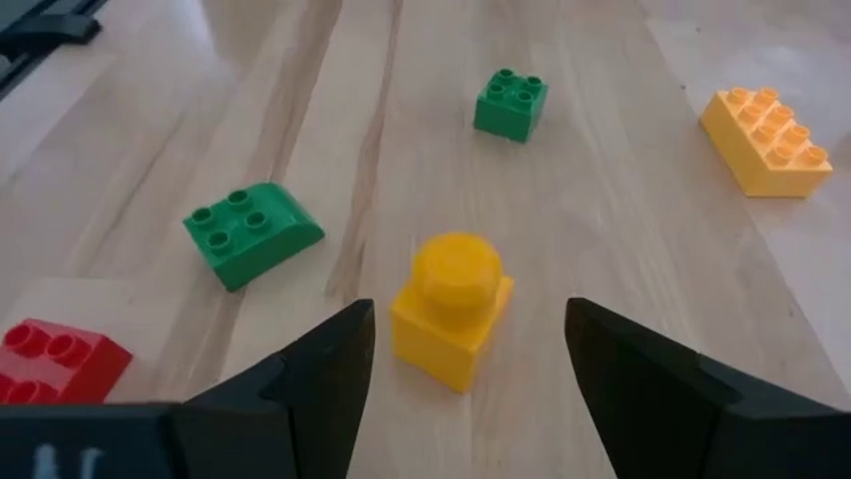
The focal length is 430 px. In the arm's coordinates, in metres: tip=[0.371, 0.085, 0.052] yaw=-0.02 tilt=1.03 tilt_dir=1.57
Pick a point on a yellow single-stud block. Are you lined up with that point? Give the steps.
Yellow single-stud block: at (450, 301)
Where the gripper would land, going straight down: (468, 325)
Offset right in the image ≈ -0.005 m
Offset up in the image ≈ 0.003 m
Image right, in the arm's axes = (cos(yaw), sin(yaw)) = (cos(-0.02), sin(-0.02)) = (1.000, -0.020)
Image up, in the arm's axes = (-sin(yaw), cos(yaw)) = (0.020, 1.000)
Move = offset right × image right + offset up × image up = -0.005 × (1.000, -0.020) + 0.003 × (0.020, 1.000) = (-0.005, 0.003) m
Goal = tip + move = (0.371, 0.085) + (-0.005, 0.003) = (0.366, 0.088) m
Length of the move = √((-0.005)² + 0.003²) = 0.006 m
Lined up (within 0.02 m)? 0.006 < 0.02, so yes
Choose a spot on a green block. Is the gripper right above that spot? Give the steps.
Green block: at (255, 228)
Where the gripper would land, going straight down: (468, 325)
Offset right in the image ≈ -0.076 m
Offset up in the image ≈ 0.051 m
Image right, in the arm's axes = (cos(yaw), sin(yaw)) = (cos(-0.02), sin(-0.02)) = (1.000, -0.020)
Image up, in the arm's axes = (-sin(yaw), cos(yaw)) = (0.020, 1.000)
Move = offset right × image right + offset up × image up = -0.076 × (1.000, -0.020) + 0.051 × (0.020, 1.000) = (-0.075, 0.053) m
Goal = tip + move = (0.371, 0.085) + (-0.075, 0.053) = (0.296, 0.138) m
Length of the move = √((-0.075)² + 0.053²) = 0.092 m
Lined up (within 0.02 m)? 0.092 ≥ 0.02, so no
